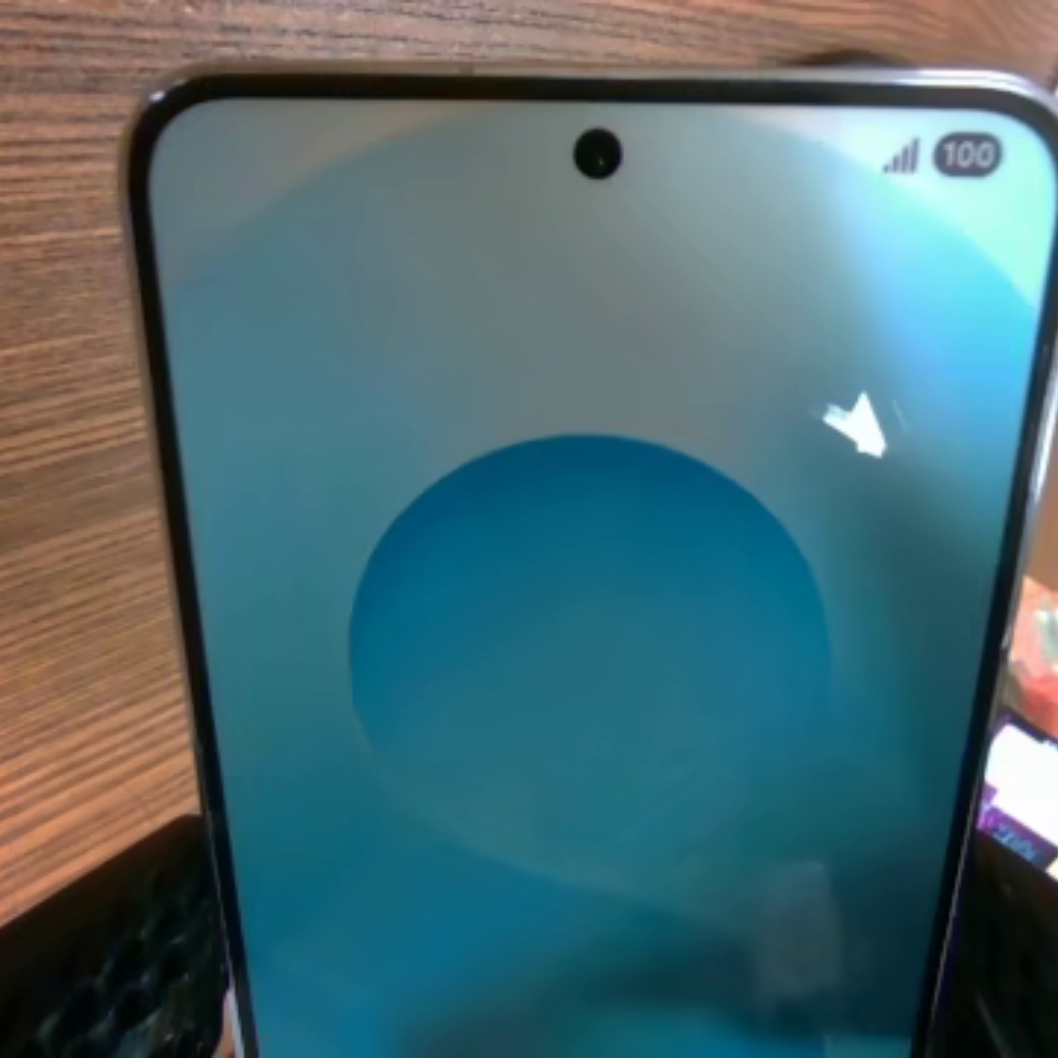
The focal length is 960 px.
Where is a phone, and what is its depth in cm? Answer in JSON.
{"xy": [603, 333], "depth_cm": 6.3}
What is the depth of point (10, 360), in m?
0.12
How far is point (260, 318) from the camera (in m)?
0.06
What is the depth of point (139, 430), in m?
0.14
